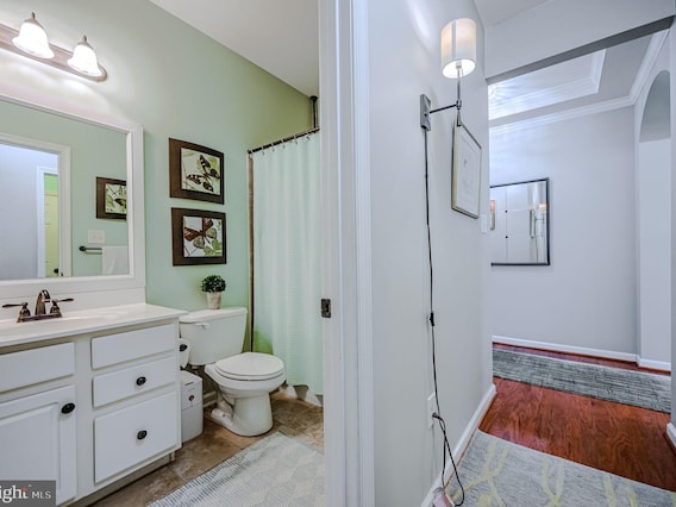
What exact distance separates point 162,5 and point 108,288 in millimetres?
1772

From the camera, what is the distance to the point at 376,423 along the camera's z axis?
2.99 feet

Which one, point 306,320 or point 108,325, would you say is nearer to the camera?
point 108,325

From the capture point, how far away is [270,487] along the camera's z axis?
1.44 m

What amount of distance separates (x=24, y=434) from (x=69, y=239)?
953mm

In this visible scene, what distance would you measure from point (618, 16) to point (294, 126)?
231cm

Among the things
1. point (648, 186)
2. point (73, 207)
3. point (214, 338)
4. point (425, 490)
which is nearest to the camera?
point (425, 490)

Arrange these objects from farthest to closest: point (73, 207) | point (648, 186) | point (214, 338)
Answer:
1. point (648, 186)
2. point (214, 338)
3. point (73, 207)

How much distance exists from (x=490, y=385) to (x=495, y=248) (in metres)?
1.76

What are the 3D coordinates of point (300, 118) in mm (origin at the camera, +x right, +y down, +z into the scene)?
(-343, -1278, 2958)

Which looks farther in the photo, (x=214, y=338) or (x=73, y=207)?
(x=214, y=338)

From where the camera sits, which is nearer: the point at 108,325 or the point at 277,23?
the point at 108,325

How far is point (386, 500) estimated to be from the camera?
938 millimetres

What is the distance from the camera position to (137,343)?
1.47 metres

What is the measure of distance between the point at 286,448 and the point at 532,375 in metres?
2.13

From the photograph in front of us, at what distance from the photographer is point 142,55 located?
196cm

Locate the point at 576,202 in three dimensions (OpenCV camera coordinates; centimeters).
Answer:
(241, -51, 299)

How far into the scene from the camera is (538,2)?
69.6 inches

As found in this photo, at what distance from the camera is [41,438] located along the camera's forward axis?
48.1 inches

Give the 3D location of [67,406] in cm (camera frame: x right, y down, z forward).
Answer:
(-106, 60, 128)

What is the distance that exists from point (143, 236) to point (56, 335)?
2.69 ft

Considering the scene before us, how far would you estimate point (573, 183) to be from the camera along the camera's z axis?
300cm

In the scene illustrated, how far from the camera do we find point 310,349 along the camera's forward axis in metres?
2.17
